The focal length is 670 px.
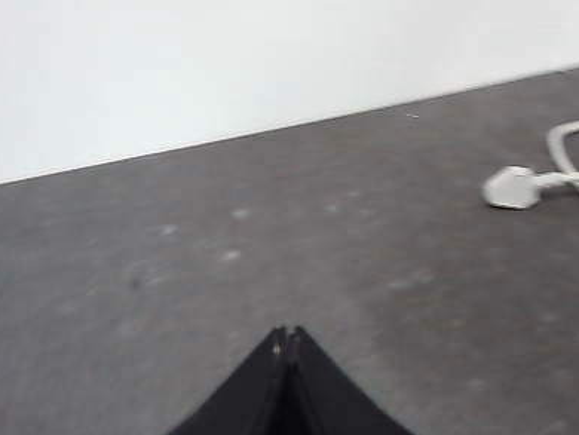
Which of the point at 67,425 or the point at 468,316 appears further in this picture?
the point at 468,316

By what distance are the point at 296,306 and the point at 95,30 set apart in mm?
391

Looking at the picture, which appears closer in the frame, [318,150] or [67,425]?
[67,425]

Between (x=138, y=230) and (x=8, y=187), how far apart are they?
0.720 ft

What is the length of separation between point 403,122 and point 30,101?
0.392 m

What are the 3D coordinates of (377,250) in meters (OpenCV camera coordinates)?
(0.066, 0.025, 0.505)

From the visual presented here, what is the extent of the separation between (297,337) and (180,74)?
24.85 inches

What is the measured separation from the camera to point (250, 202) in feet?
2.001

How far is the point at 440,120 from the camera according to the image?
0.719m

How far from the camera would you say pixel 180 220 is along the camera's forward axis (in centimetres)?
59.5

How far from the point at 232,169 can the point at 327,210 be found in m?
0.148

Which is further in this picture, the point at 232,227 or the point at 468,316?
the point at 232,227

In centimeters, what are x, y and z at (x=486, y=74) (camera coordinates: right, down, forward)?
(23.2, -16.8, 79.7)

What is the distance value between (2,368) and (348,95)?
48.1cm

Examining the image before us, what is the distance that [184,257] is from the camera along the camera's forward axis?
1.761 feet

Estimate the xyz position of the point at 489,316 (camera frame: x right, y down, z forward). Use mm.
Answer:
(123, 61, 417)

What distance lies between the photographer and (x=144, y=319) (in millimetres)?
467

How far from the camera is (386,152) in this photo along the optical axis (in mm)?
667

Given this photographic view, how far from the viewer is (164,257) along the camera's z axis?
541 mm

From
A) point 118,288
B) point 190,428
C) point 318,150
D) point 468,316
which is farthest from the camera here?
point 318,150

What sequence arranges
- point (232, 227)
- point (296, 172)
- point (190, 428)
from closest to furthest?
point (190, 428)
point (232, 227)
point (296, 172)

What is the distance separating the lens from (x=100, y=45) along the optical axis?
2.255 feet

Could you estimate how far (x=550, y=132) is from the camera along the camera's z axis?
652 millimetres
